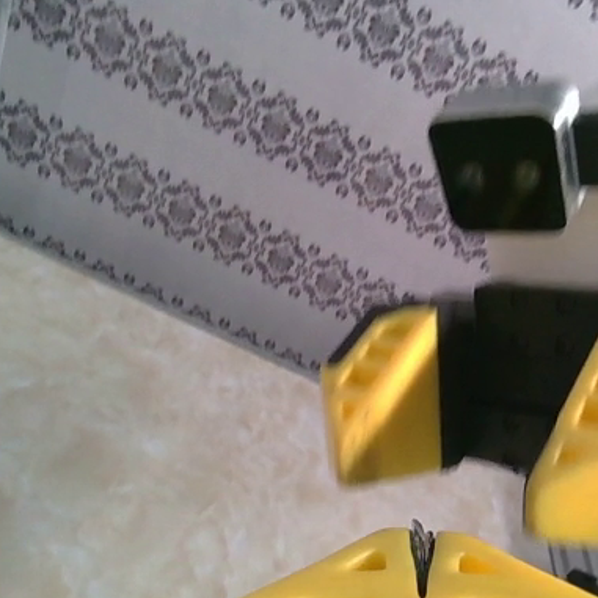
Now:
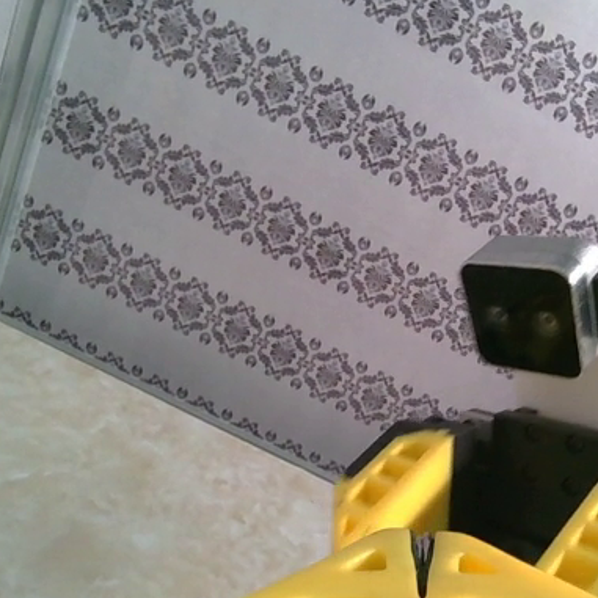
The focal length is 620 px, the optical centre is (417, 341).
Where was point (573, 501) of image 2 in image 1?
moved
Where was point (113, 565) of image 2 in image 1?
[126, 472]
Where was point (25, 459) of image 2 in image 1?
[25, 368]
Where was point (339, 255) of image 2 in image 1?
[338, 155]
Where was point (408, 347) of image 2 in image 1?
[410, 253]
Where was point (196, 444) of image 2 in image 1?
[198, 353]
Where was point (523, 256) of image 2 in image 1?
moved
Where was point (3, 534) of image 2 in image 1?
[12, 442]
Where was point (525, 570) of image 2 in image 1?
on the gripper
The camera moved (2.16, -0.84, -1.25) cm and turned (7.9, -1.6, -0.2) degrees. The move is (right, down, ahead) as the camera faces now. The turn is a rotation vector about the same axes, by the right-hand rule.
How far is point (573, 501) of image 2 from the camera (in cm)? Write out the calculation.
Same point in image 1: it moved, so can't triangulate
Depth by eye: about 20.8 cm
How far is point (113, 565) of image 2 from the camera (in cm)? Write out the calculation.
Same point in image 1: (126, 472)
Lens distortion: small
Corrected for the turn = (126, 472) rotated by (-7.9, 1.6, 0.2) degrees = (135, 561)
Disparity in x = 135 - 113 = 22 px
Pixels from centre = 135 - 417 = -282 px
Depth = (focal length * move right - pixels from centre * move ahead) / disparity = (620 * 2.16 - (-282) * (-1.25)) / 22 = (1339.2 - 352.5) / 22 = 986.7 / 22 = 44.9 cm
